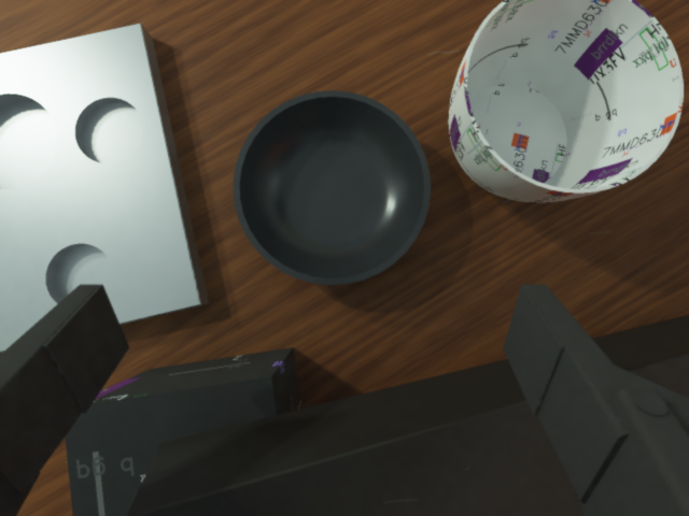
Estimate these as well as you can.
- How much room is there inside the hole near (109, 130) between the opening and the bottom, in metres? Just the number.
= 0.006
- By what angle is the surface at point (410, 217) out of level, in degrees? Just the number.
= 59
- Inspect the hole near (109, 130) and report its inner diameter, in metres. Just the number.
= 0.034
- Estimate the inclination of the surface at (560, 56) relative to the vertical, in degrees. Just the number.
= 16
